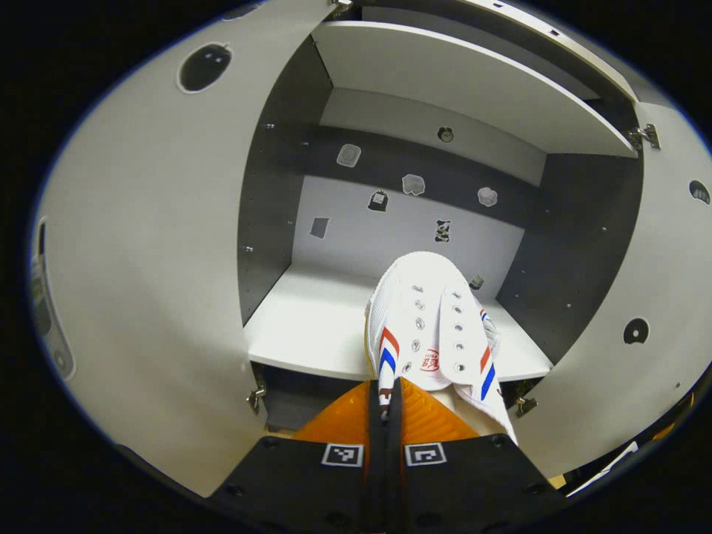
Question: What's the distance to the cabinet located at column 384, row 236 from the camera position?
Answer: About 44.9 centimetres

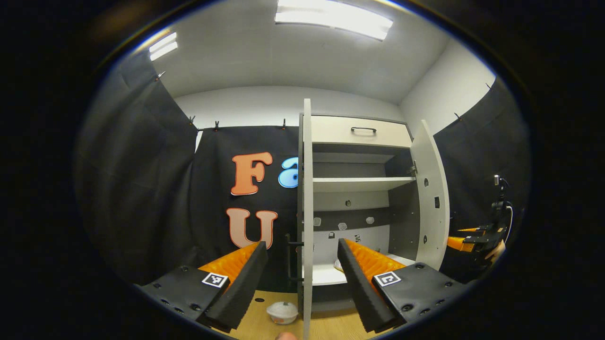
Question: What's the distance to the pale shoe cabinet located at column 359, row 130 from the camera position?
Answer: About 58.6 centimetres

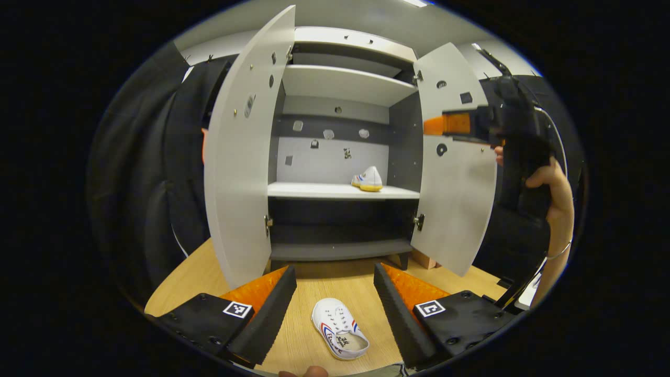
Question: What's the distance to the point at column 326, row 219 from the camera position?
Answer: About 68.3 centimetres

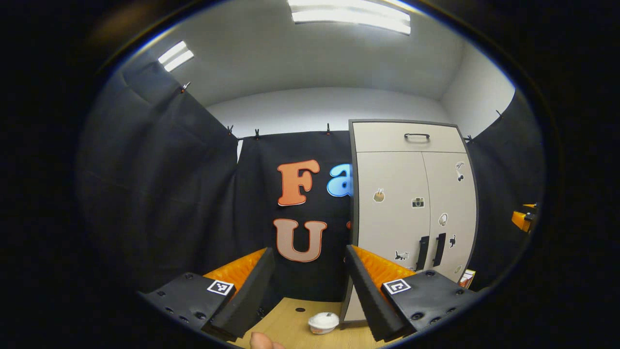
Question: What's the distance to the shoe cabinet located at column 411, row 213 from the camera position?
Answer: About 41.1 centimetres

